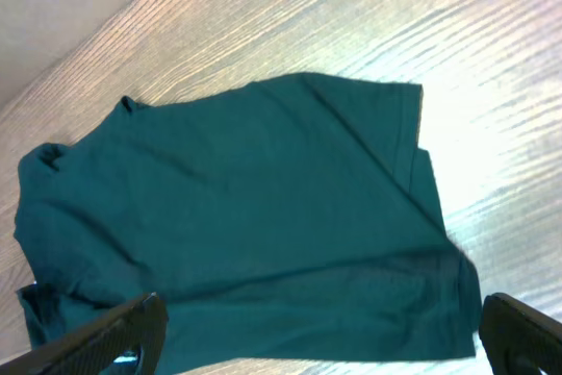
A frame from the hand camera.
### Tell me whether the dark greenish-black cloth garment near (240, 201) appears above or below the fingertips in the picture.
above

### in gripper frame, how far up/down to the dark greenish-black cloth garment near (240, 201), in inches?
down 4.5 in

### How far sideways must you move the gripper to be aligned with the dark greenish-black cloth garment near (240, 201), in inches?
left 3.9 in

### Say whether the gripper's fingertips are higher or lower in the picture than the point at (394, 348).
higher

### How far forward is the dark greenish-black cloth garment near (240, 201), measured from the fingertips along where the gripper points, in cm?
28.8 cm

